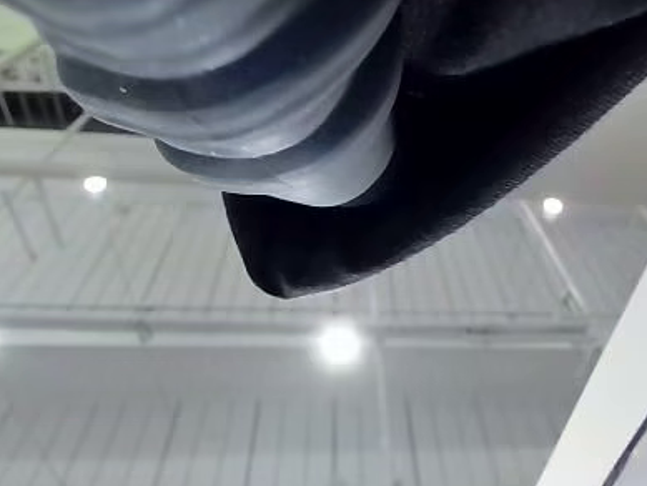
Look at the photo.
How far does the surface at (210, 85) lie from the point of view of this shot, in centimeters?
approx. 6.3 cm
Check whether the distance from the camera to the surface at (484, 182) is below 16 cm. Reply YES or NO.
YES
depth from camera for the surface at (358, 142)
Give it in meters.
approx. 0.080 m
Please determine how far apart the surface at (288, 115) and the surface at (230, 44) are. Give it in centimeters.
approx. 1.3 cm
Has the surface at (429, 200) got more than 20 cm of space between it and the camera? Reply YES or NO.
NO
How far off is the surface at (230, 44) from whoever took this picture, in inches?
approx. 2.3 in
